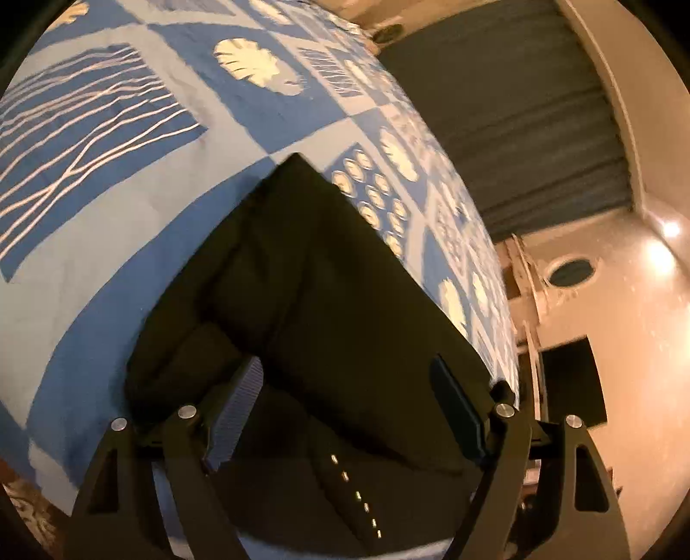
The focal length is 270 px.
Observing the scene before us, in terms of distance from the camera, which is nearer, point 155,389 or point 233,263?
point 155,389

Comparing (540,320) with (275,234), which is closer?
(275,234)

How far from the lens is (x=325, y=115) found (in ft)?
0.972

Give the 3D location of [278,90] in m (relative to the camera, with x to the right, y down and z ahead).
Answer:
(-0.076, -0.226, 0.232)

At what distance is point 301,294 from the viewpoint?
159mm

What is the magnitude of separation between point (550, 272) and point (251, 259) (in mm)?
3375

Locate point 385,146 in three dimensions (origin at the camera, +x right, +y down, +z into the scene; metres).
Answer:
(0.074, -0.262, 0.434)

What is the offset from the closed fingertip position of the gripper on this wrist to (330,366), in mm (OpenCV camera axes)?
(-9, 12, 24)

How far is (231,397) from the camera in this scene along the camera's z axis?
0.077m

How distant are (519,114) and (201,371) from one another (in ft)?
10.430

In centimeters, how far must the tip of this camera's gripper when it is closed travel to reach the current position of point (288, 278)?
5.8

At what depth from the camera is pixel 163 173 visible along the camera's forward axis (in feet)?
0.376

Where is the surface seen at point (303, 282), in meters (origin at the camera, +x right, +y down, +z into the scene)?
(-0.026, -0.004, 0.162)

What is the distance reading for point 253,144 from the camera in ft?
0.587

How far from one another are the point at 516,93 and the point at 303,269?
122.64 inches

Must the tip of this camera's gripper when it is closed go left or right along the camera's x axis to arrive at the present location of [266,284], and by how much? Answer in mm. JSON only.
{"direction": "left", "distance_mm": 43}

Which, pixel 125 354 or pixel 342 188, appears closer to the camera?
pixel 125 354

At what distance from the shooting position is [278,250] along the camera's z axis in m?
0.155

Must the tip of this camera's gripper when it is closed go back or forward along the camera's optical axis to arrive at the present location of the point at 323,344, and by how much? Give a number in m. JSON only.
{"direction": "forward", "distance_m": 0.027}

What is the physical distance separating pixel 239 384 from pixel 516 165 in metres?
3.227

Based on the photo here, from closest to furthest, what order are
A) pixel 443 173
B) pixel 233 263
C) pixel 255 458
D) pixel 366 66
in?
pixel 255 458
pixel 233 263
pixel 366 66
pixel 443 173

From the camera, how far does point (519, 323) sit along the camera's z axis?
2.099m

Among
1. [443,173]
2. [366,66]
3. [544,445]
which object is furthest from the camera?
[443,173]

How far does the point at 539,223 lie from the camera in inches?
101.54

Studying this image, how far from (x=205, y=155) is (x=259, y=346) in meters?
0.128

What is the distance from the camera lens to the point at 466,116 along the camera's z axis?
6.836 ft

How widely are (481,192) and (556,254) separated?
4.187 ft
